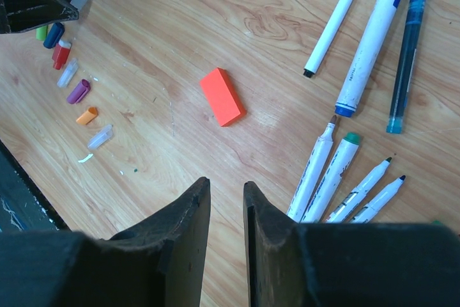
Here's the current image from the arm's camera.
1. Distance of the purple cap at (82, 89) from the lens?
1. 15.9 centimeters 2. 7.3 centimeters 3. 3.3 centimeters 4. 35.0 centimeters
4
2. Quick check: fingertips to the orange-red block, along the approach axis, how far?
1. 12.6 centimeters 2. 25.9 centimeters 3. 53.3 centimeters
1
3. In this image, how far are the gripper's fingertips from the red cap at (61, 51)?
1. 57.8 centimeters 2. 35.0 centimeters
2
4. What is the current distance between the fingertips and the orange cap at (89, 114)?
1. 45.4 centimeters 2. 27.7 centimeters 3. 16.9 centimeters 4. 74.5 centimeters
2
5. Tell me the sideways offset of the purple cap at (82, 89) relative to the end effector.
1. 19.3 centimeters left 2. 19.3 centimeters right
1
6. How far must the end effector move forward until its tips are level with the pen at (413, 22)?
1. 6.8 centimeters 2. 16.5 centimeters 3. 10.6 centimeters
3
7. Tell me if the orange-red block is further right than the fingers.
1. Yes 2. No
2
